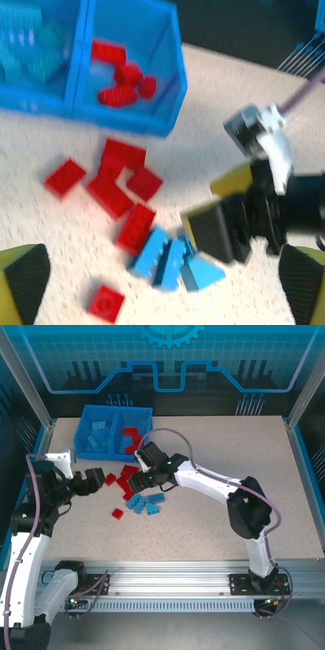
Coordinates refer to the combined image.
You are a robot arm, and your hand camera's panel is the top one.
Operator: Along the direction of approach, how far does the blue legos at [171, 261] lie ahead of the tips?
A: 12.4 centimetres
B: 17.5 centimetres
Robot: B
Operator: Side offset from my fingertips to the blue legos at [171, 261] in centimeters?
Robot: 0.9 centimetres to the right
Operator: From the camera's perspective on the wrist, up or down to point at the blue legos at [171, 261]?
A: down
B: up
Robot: A
